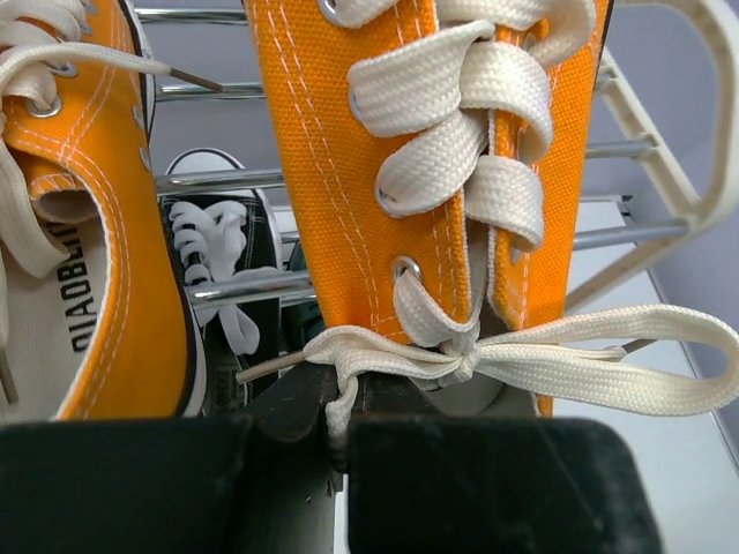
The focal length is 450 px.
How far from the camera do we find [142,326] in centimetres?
12.1

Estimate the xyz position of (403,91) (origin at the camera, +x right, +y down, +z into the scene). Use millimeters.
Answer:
(5, -33, 78)

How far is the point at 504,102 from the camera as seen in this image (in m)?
0.080

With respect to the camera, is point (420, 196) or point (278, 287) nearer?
point (420, 196)

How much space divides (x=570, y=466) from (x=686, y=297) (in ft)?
2.658

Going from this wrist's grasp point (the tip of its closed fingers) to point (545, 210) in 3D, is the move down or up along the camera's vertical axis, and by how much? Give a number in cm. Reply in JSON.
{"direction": "up", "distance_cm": 3.3}

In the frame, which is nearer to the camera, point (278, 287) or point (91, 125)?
point (91, 125)

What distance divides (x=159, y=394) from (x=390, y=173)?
0.296 feet

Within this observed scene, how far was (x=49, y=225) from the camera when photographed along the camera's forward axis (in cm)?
14.5

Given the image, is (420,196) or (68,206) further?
(68,206)

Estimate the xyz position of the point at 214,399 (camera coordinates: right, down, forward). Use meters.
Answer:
(-0.089, 0.065, 0.253)

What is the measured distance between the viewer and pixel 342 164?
92 millimetres

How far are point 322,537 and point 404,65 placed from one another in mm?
83

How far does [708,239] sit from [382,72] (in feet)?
2.481

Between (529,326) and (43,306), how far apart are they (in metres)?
0.145

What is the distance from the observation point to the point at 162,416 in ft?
0.411

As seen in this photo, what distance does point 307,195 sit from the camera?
0.096 m

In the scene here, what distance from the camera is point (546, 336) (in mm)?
102

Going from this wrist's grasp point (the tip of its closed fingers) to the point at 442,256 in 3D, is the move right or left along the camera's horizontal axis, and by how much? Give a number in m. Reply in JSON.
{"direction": "right", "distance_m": 0.020}

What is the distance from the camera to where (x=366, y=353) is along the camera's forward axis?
0.332ft

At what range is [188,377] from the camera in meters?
0.140

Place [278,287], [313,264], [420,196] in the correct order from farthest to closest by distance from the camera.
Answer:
[278,287] → [313,264] → [420,196]

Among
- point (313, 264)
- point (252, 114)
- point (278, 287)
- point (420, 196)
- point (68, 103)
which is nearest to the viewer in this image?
point (420, 196)

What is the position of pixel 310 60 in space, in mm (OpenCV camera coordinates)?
(-12, -41, 83)

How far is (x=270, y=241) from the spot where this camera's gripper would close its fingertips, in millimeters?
214

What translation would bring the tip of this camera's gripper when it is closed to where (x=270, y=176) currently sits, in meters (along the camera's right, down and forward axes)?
(-0.046, -0.071, 0.079)

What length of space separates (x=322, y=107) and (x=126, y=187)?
0.255 ft
